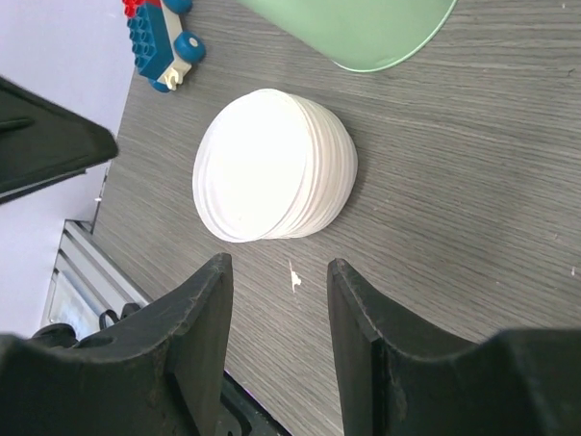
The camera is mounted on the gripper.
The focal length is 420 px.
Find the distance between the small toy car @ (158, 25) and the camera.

37.7 centimeters.

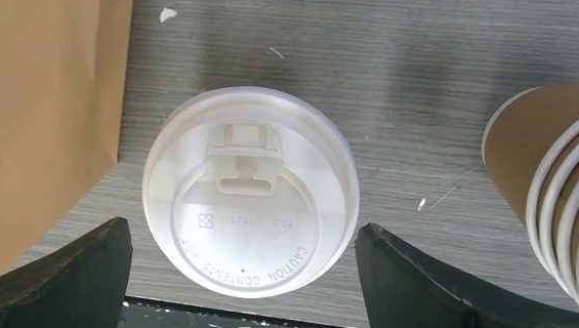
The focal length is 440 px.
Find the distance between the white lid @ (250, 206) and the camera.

17.0 centimeters.

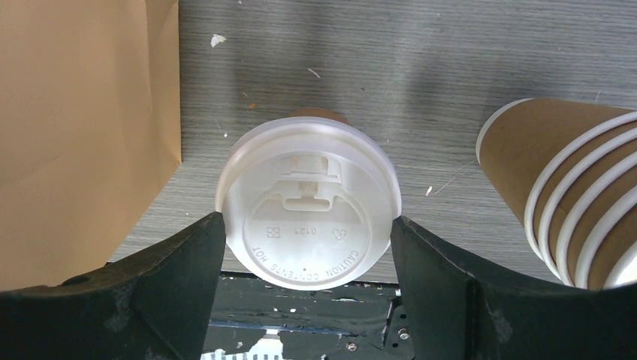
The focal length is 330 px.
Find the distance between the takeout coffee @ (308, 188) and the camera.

13.5 centimeters.

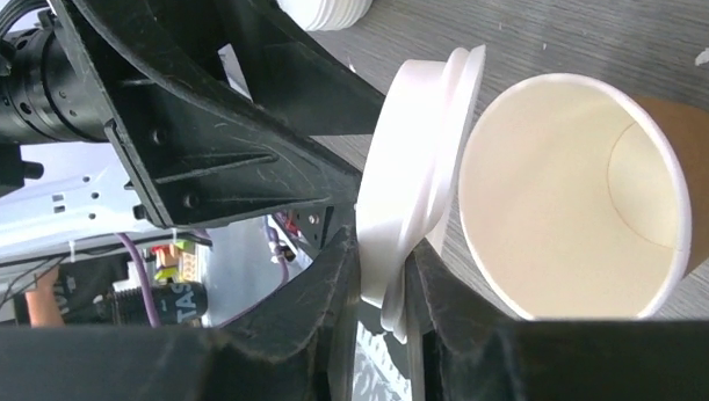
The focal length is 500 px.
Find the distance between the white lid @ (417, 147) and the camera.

12.3 centimeters.

